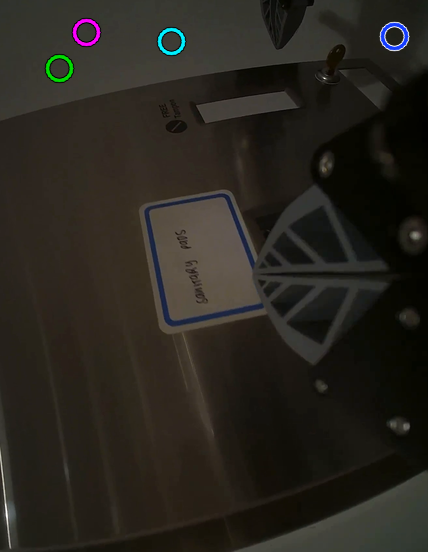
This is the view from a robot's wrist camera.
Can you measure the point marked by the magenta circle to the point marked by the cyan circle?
That's roughly 5in.
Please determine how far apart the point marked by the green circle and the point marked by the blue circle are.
It comes to 24in.
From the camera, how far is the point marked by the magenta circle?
That's 16in.
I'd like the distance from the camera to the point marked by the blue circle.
It's 21in away.
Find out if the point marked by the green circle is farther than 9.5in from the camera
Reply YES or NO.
YES
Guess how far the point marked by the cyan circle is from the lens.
18in or so.
